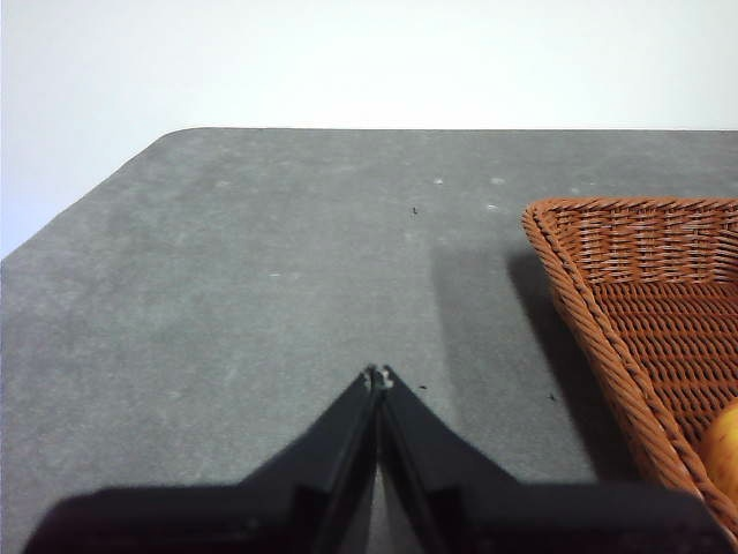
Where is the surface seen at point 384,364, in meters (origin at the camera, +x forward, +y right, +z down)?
(0.315, 0.004, 0.052)

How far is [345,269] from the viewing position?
0.41m

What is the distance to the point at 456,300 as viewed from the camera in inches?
14.63

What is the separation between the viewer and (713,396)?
0.28 m

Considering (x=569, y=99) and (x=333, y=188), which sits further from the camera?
(x=569, y=99)

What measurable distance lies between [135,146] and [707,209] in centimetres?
68.8

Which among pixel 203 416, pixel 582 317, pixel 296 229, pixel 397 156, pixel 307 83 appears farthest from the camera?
pixel 307 83

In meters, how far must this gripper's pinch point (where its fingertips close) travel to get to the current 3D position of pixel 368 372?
0.008

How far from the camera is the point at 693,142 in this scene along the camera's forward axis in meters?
0.68

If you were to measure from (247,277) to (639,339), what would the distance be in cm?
27.2

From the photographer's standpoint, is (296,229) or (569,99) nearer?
(296,229)

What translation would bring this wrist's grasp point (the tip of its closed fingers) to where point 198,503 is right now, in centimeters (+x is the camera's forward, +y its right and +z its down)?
(-6.9, -1.9, -0.6)

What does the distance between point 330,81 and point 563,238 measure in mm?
434

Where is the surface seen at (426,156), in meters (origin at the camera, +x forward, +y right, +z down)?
(0.634, 0.059, -0.147)

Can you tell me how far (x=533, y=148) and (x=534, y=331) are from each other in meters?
0.39

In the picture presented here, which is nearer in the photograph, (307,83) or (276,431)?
(276,431)

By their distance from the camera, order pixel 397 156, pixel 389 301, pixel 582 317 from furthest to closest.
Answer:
pixel 397 156 > pixel 389 301 > pixel 582 317

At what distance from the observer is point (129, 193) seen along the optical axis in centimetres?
53.1

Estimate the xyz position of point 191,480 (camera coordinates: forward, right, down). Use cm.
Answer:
(24.6, -8.7, 9.5)

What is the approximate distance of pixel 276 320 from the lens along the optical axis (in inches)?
13.81

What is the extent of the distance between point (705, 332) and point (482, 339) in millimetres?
139

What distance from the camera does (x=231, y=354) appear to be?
320mm

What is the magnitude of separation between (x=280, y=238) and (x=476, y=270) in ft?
0.55

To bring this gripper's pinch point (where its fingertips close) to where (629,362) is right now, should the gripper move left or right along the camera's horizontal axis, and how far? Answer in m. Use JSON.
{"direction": "right", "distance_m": 0.107}

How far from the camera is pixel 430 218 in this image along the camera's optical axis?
0.48 meters

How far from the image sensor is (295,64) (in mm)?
680

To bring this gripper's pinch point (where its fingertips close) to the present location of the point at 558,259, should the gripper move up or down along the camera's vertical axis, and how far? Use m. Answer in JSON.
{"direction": "up", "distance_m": 0.041}
